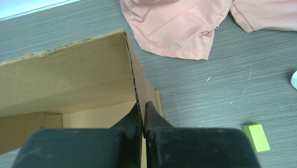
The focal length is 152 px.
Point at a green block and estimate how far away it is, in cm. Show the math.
Pixel: (257, 137)
Endpoints: (251, 124), (261, 151)
Apparent size = √((261 - 251)² + (151 - 124)²) = 29 px
Physical size ≈ 5.5 cm
Distance = focal length × physical size / apparent size = 152 × 5.5 / 29 = 28.8 cm
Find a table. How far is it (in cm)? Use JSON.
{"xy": [196, 94], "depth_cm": 35.3}
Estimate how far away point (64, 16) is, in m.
0.45
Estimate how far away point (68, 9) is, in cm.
45.2
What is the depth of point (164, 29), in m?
0.38
